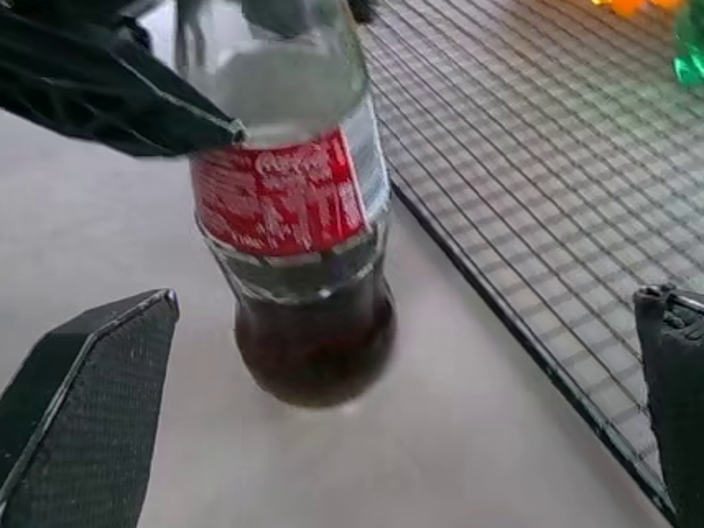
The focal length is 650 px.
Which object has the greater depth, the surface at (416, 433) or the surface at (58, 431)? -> the surface at (416, 433)
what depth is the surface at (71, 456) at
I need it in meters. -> about 0.07 m
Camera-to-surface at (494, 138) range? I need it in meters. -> about 0.31 m
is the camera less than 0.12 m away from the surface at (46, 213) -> nope
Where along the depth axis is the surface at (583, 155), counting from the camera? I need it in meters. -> about 0.30 m
